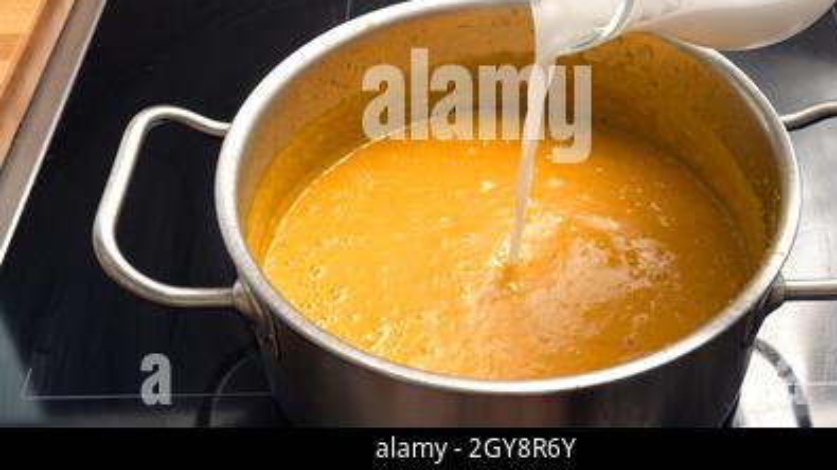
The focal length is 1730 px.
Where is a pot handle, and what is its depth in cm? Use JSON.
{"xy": [115, 208], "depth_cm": 67.9}
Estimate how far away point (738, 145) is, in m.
0.76
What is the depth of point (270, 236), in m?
0.79
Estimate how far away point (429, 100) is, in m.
0.84
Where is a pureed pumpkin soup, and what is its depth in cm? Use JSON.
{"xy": [456, 265], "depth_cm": 76.1}
